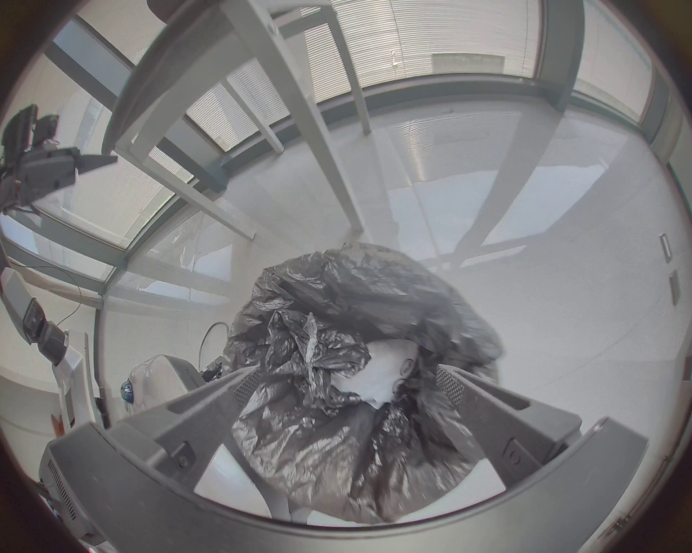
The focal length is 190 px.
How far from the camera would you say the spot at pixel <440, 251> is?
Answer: The spot at pixel <440, 251> sits about 34.0 centimeters away.
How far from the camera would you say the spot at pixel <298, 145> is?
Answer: The spot at pixel <298, 145> sits about 57.6 centimeters away.
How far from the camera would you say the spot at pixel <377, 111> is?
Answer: The spot at pixel <377, 111> sits about 51.2 centimeters away.
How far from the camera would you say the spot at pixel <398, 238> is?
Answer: The spot at pixel <398, 238> sits about 37.6 centimeters away.
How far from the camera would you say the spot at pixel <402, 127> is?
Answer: The spot at pixel <402, 127> sits about 46.0 centimeters away.
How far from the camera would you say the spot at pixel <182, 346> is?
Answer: The spot at pixel <182, 346> sits about 51.4 centimeters away.
